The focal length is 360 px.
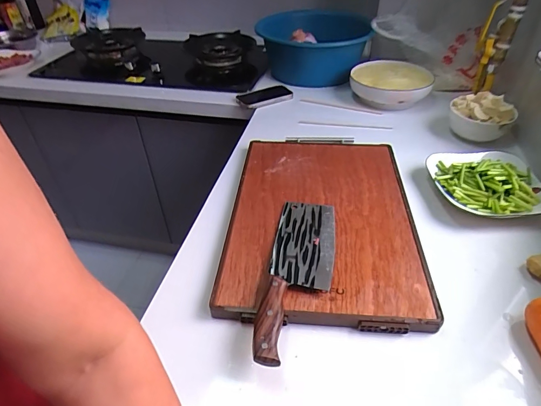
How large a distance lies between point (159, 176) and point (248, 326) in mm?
949

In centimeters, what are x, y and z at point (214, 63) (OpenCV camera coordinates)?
(-18.4, -45.8, 119.4)

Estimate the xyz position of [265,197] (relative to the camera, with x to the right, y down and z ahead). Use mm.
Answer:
(-9, -10, 645)

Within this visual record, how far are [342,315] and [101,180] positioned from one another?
120.3cm

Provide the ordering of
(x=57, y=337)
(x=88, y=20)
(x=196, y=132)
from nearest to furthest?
(x=57, y=337) < (x=196, y=132) < (x=88, y=20)

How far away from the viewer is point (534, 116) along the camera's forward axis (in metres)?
0.834

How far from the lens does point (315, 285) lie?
484 millimetres

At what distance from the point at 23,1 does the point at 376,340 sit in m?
1.926

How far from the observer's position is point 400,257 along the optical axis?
1.754ft

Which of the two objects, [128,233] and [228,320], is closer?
[228,320]

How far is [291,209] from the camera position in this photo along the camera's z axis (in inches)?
24.17

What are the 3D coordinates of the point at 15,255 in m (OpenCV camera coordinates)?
(-0.153, 0.032, 0.218)

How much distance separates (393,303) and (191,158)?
0.899m

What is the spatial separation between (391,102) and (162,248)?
1135 millimetres

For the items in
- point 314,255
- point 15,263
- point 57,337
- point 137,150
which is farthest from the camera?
point 137,150

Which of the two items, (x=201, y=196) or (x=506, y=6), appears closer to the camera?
(x=506, y=6)

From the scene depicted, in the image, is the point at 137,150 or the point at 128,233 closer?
the point at 137,150

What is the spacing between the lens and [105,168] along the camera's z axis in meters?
1.344

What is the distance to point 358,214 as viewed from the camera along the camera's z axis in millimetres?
603

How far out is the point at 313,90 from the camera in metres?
1.006

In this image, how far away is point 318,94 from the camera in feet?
3.229

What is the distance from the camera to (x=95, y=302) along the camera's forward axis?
0.278 m

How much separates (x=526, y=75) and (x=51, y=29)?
1653 mm
